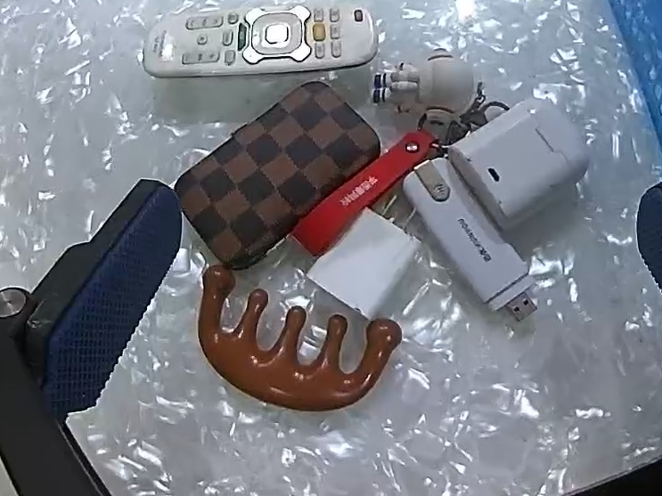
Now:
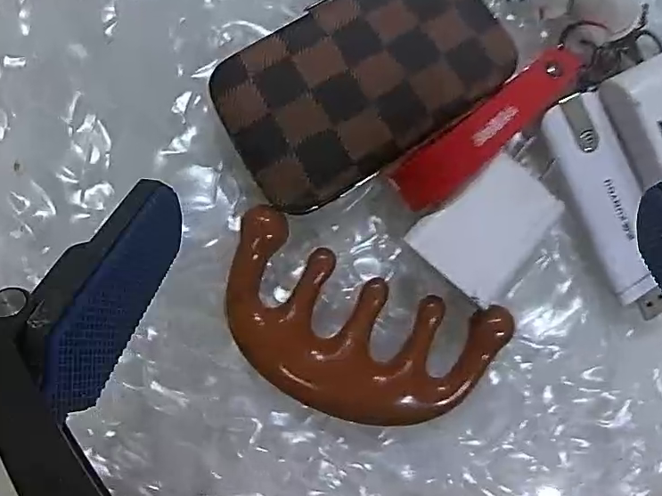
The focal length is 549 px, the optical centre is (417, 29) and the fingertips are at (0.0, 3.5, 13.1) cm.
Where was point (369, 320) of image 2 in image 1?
[294, 335]
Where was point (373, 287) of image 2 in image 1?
[294, 312]
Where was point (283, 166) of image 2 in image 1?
[224, 236]
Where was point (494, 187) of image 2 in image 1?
[360, 234]
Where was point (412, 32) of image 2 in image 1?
[301, 137]
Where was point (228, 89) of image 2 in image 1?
[185, 192]
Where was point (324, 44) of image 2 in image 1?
[242, 155]
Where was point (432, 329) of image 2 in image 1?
[339, 338]
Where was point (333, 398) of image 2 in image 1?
[277, 394]
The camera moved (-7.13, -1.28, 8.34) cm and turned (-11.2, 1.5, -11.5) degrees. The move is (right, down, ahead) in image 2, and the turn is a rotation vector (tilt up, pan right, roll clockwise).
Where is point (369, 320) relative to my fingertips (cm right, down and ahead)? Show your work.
Match in image 1: (294, 335)
Lens distortion: too large to triangulate
Estimated depth ≈ 16.1 cm
Right of the camera ≈ -1.6 cm
Down from the camera ≈ 9.5 cm
From the fingertips = (right, down, depth) - fingertips = (-1.6, 9.5, 16.1) - (0.0, 3.5, 13.1) = (-1.6, 6.0, 3.0) cm
If I closed now, would that point be between the fingertips? no
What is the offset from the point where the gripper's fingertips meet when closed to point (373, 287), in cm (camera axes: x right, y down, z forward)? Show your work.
Match in image 1: (294, 312)
Lens distortion: too large to triangulate
Estimated depth ≈ 16.6 cm
Right of the camera ≈ -1.5 cm
Down from the camera ≈ 8.5 cm
From the fingertips = (right, down, depth) - fingertips = (-1.5, 8.5, 16.6) - (0.0, 3.5, 13.1) = (-1.5, 5.0, 3.5) cm
If I closed now, would that point be between the fingertips? no
